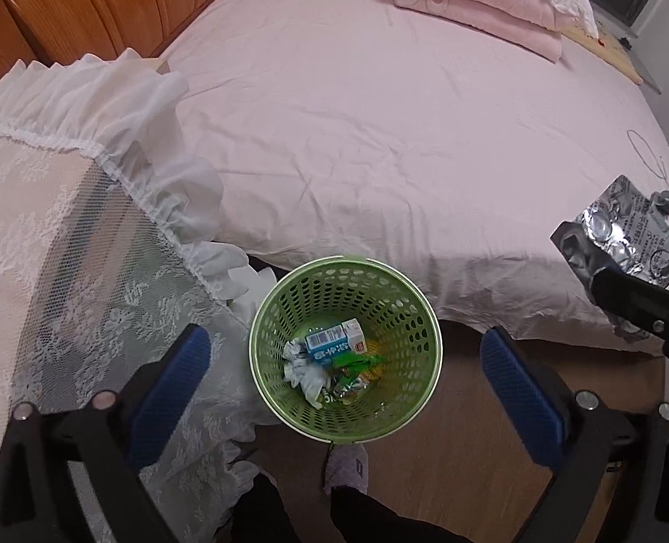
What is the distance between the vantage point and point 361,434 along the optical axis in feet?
1.36

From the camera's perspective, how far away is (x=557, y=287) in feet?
1.86

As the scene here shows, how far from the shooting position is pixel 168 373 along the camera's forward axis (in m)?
0.09

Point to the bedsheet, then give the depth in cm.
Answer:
(378, 104), 64.1 cm

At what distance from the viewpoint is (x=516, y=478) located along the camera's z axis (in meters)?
0.88

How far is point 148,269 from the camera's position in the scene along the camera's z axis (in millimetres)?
268

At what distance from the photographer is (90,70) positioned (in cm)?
19.1

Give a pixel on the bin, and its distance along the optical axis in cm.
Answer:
[406, 322], 54.3 cm

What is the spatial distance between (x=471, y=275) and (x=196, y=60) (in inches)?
31.04

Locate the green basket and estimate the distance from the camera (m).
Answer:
[264,322], 0.463 m

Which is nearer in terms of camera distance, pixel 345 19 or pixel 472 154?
pixel 472 154

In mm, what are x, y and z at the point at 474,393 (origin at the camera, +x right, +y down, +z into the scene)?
(445, 405, 970)

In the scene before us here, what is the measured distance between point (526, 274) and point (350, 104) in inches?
19.34

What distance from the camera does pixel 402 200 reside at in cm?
55.7

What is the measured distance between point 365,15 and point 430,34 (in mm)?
204

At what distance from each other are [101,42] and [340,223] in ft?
2.09

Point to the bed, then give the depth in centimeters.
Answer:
(406, 115), 63.7 centimeters

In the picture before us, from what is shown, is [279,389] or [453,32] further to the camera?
[453,32]

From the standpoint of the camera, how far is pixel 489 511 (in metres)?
0.83

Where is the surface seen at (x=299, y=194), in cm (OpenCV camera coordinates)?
(-5.9, -12.8, 55.1)
